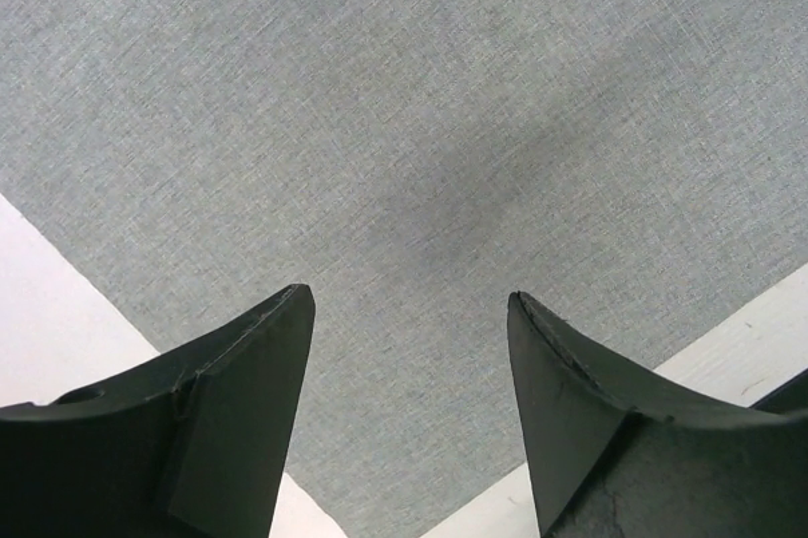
Question: Check whether the end effector's approach axis comes within 14 millimeters of the grey cloth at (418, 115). (yes/no)
Answer: no

Question: How deep is the grey cloth relative to the fingertips, in the gripper's pointing direction, in millimetres? A rough figure will do.
Answer: 125 millimeters

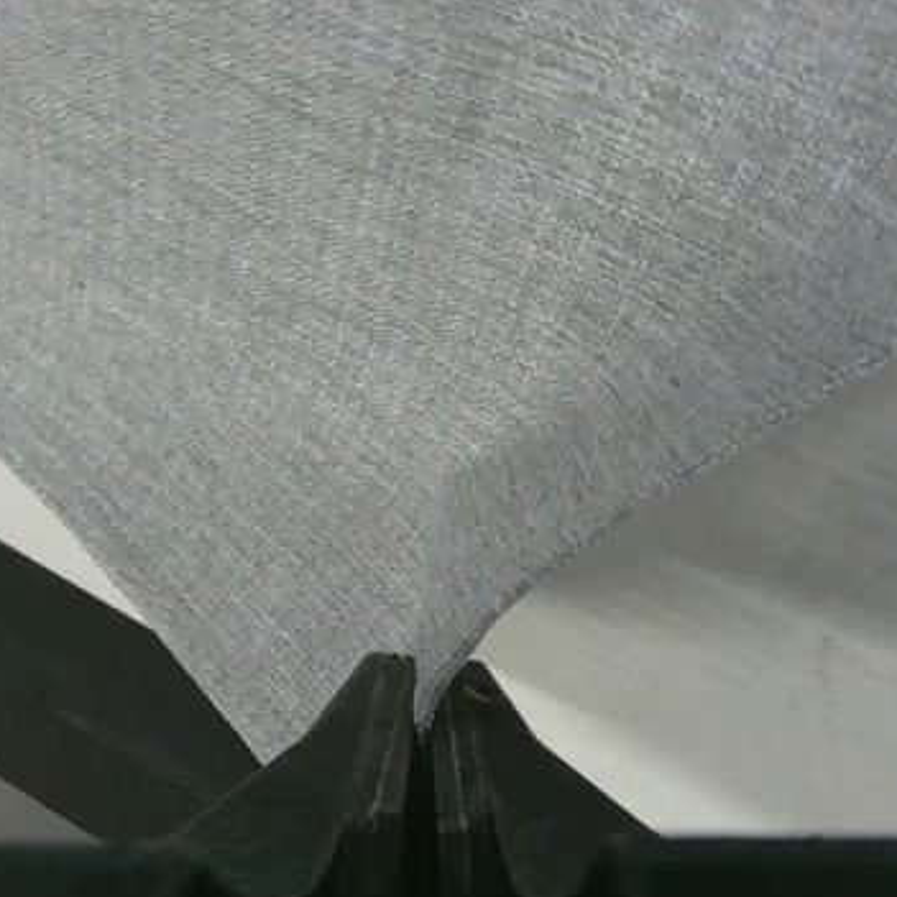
Question: Check whether the end effector's approach axis comes within 20 millimeters of the grey cloth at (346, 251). (yes/no)
Answer: no

Question: How deep is the grey cloth relative to the fingertips, in the gripper's pointing direction, in millimetres? A rough figure will do.
Answer: 52 millimeters

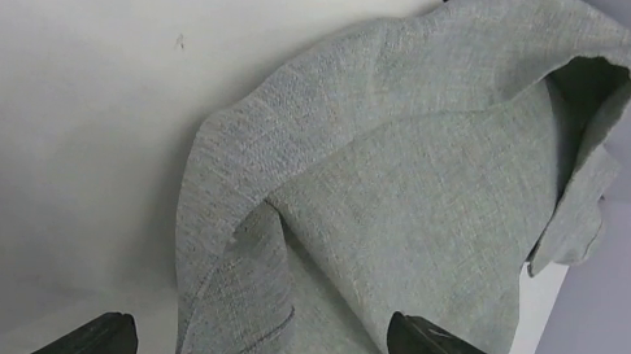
Question: How deep is the grey cloth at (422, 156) relative to the fingertips, in the gripper's pointing direction, in millimetres? A rough figure will do.
Answer: 113 millimeters

